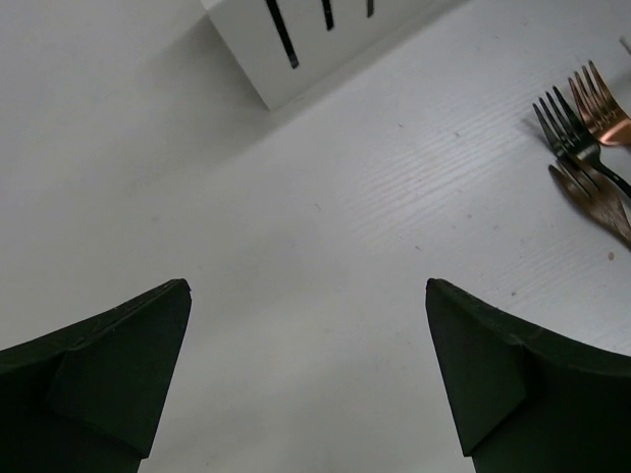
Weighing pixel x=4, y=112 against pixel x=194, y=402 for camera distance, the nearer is pixel x=194, y=402.
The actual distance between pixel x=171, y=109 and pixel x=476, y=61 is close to 24.4cm.
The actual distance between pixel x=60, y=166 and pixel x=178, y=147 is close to 10.9cm.
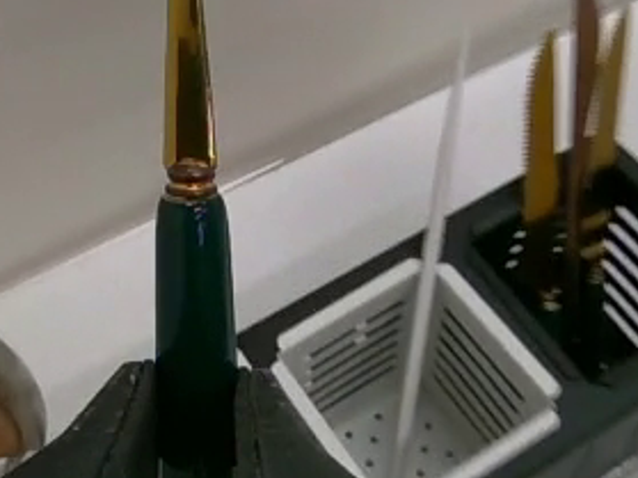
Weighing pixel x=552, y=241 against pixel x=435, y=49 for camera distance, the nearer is pixel x=552, y=241.
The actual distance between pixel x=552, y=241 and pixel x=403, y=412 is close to 9.5cm.
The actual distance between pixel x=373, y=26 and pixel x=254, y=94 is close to 7.9cm.
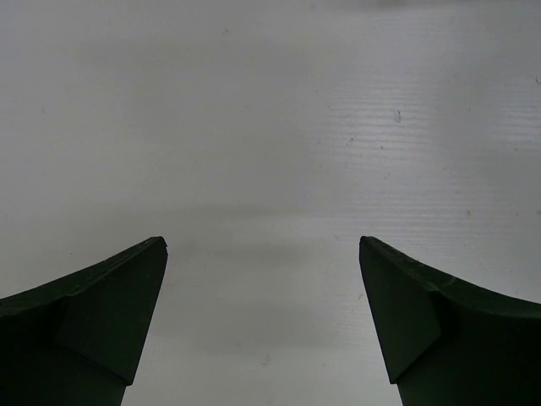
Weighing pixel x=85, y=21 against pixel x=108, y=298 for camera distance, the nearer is pixel x=108, y=298.
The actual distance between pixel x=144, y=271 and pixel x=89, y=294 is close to 3.7cm.
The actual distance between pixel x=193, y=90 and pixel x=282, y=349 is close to 20.0cm.
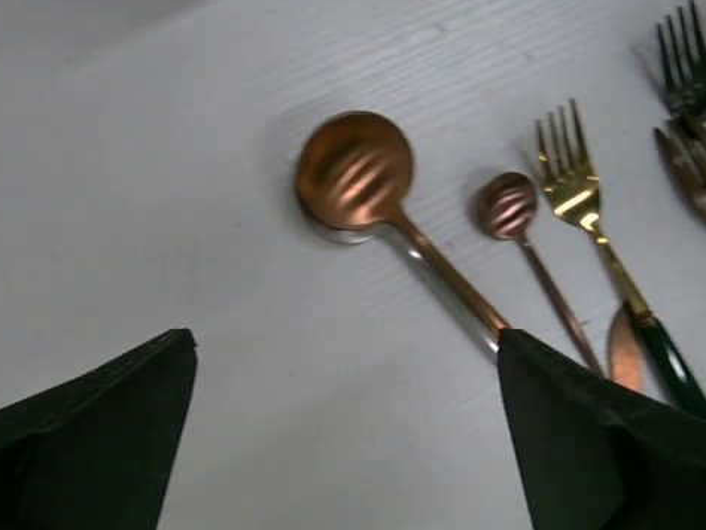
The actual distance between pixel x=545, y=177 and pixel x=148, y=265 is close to 17.7cm.
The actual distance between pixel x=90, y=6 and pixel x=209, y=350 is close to 15.0cm.
